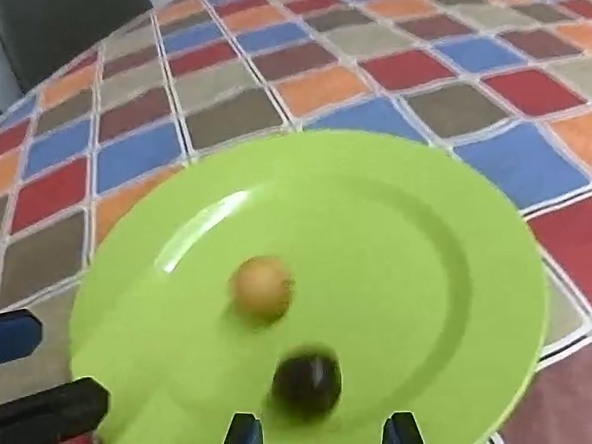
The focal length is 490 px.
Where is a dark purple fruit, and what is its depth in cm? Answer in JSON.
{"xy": [307, 381], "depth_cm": 17.5}
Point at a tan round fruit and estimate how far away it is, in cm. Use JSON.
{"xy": [263, 286], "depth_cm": 20.9}
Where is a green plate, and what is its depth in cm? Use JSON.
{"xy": [427, 223], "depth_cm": 24.3}
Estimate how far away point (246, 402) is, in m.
0.20
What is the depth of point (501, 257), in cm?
21.3
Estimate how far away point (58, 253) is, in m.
0.28
